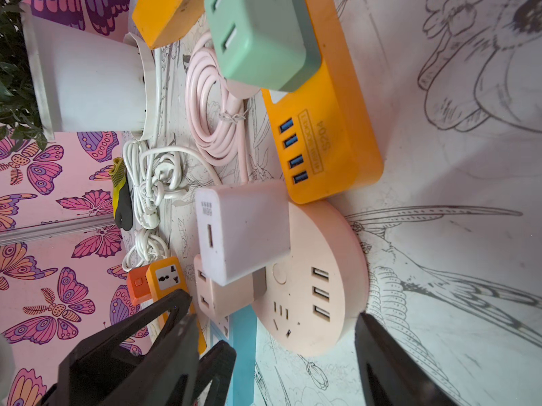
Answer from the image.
Question: Which way should I jog the tool to line it up with the yellow power strip near [326, 144], left or right?
Answer: For the yellow power strip near [326, 144], it's right.

Question: What's the lateral misalignment of the white charger near [242, 213] relative to the jaws in inches?
Answer: Approximately 0.8 inches left.

Question: How far forward along the gripper's axis does the white charger near [242, 213] sit relative to the gripper's fingertips in inches?
Answer: The white charger near [242, 213] is 1.8 inches ahead.

